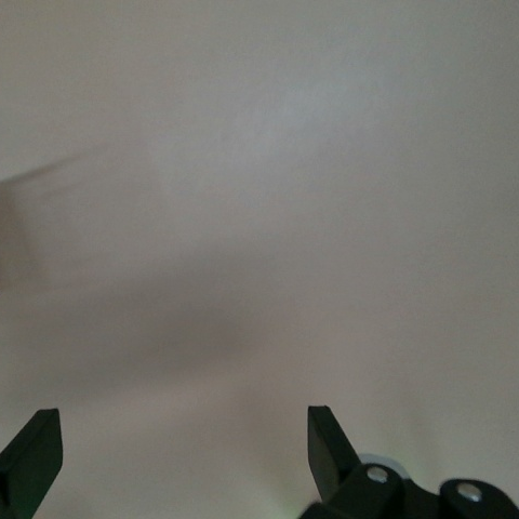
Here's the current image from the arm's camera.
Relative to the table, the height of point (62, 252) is zero centimetres.
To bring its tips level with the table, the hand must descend forty-five centimetres.
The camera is sixty centimetres above the table.
